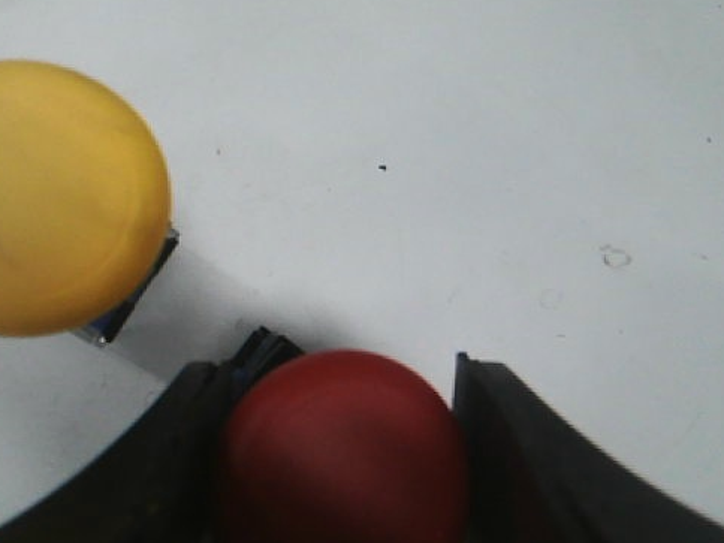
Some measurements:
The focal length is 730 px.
### What is the distance between the camera and point (533, 531)? Report lengths in cm. Number only.
8.9

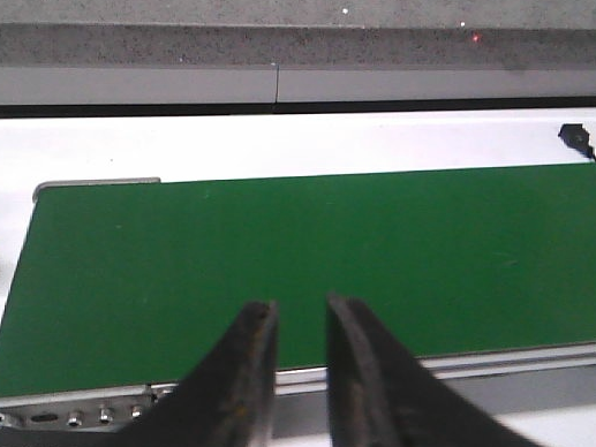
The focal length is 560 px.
### What is the distance between the camera and point (142, 267)? Report lengths in cm. Number only.
32.7

